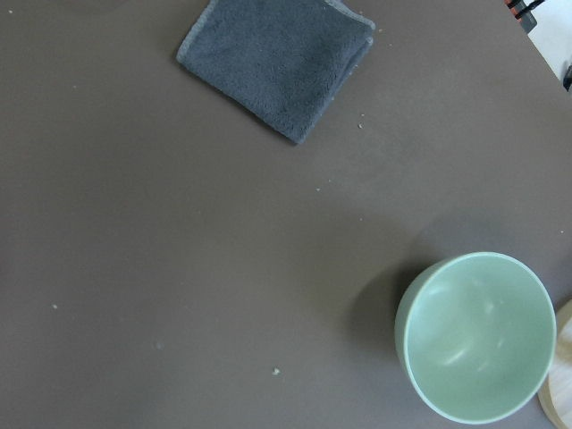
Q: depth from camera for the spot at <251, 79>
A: approximately 33.2 centimetres
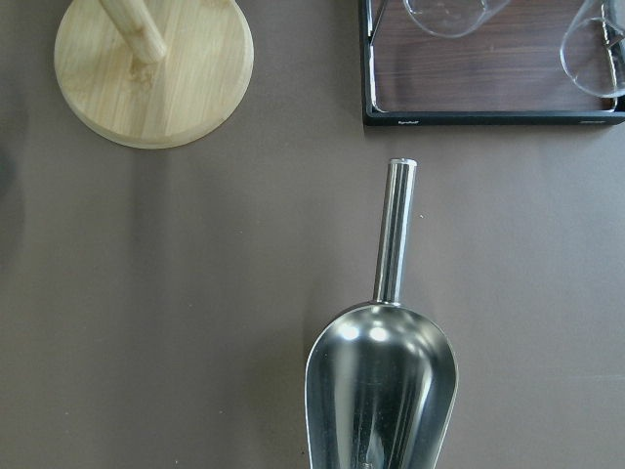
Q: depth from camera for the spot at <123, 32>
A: approximately 30.2 centimetres
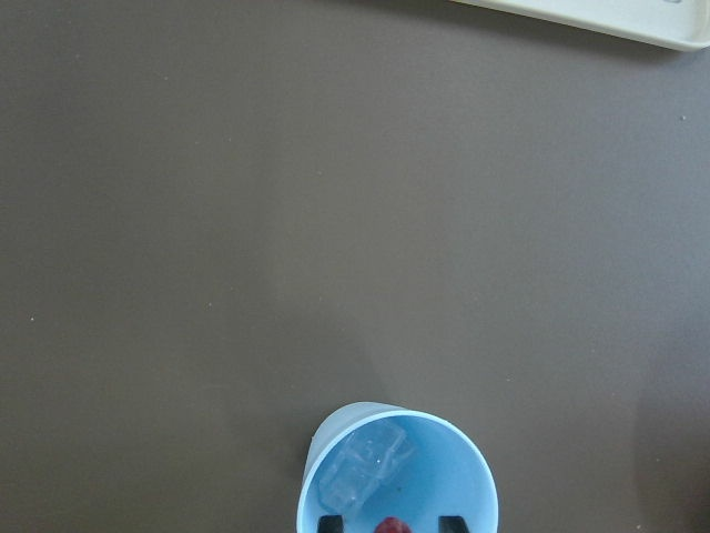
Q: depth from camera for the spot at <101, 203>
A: approximately 26.1 centimetres
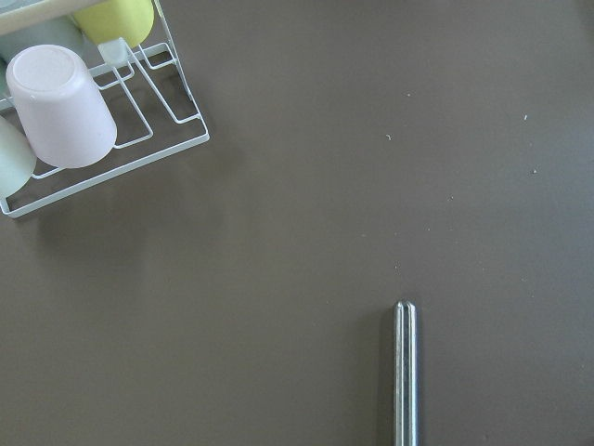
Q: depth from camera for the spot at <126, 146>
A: approximately 48.5 centimetres
